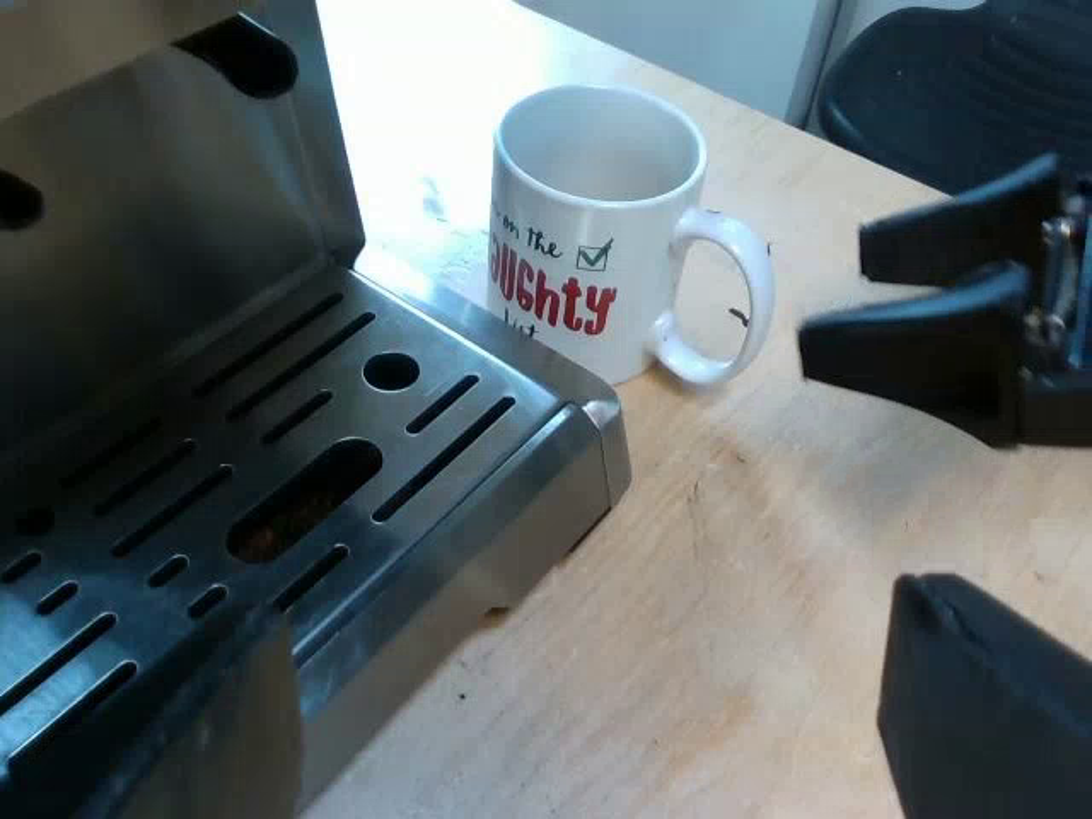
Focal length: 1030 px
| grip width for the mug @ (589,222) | 10.3cm |
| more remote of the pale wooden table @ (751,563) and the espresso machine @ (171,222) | the pale wooden table |
